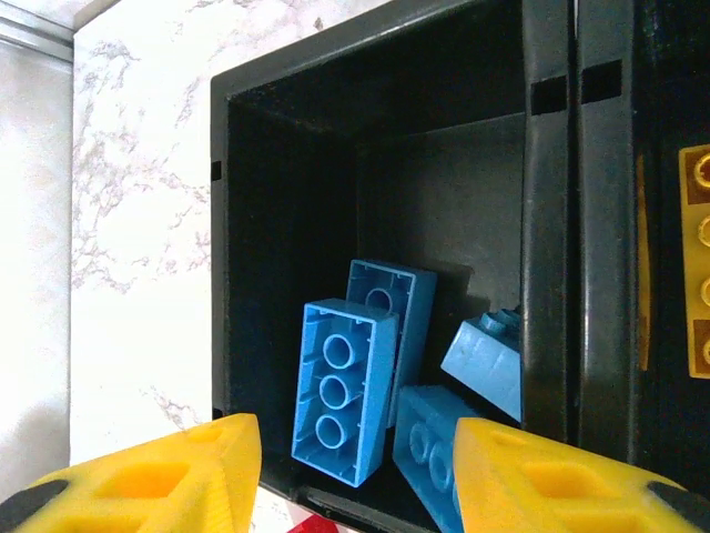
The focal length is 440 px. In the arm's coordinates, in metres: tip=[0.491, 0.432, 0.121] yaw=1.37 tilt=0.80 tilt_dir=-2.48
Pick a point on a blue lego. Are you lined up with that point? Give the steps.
Blue lego: pixel (344, 389)
Where the gripper would land if lowered straight down: (479, 388)
Offset right in the image ≈ -0.049 m
Offset up in the image ≈ -0.005 m
Image right, in the arm's axes = (cos(yaw), sin(yaw)) = (cos(1.37), sin(1.37)) = (0.199, 0.980)
Image up, in the arm's axes = (-sin(yaw), cos(yaw)) = (-0.980, 0.199)
Move = offset right × image right + offset up × image up = -0.049 × (0.199, 0.980) + (-0.005) × (-0.980, 0.199) = (-0.005, -0.049) m
Target = tip + move = (0.491, 0.432) + (-0.005, -0.049) = (0.486, 0.383) m
Distance to move = √((-0.005)² + (-0.049)²) = 0.049 m
Lined up (within 0.02 m)? 0.049 ≥ 0.02, so no
